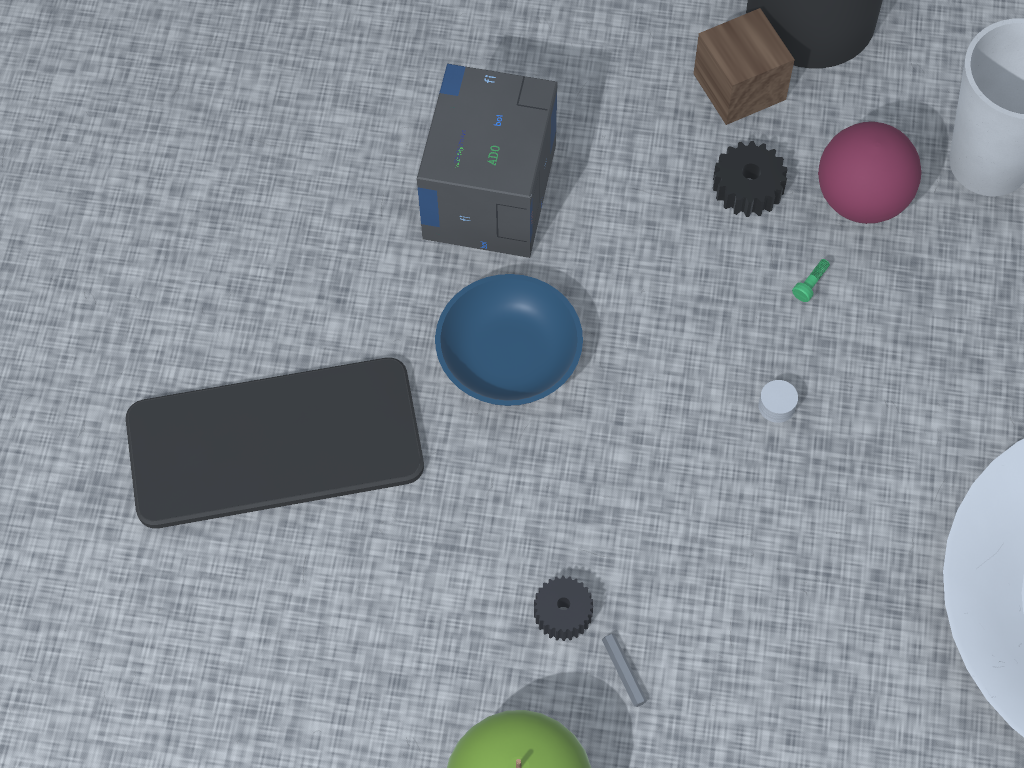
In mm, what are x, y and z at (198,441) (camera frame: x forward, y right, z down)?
(1037, -168, 31)

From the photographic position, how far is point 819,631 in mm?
996

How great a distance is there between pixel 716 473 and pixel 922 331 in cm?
14.5

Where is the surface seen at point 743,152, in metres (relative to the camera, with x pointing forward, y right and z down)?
(1.105, 0.132, -0.132)

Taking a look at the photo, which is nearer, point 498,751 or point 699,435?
point 498,751

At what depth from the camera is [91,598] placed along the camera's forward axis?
1.007 m

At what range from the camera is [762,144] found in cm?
110.8

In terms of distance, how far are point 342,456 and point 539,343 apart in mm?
126

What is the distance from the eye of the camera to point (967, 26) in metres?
1.162

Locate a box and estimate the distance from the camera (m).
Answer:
(487, 160), 1.045 m

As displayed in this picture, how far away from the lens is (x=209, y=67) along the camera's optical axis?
45.39 inches

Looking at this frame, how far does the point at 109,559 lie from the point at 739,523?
1.090 feet

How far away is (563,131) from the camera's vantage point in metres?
1.131

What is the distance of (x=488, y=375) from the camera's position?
105.8cm

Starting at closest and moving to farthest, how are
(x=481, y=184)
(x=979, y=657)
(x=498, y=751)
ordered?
1. (x=498, y=751)
2. (x=979, y=657)
3. (x=481, y=184)

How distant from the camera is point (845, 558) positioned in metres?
1.014

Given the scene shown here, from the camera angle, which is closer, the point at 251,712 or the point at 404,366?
the point at 251,712

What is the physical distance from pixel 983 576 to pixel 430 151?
0.368 meters
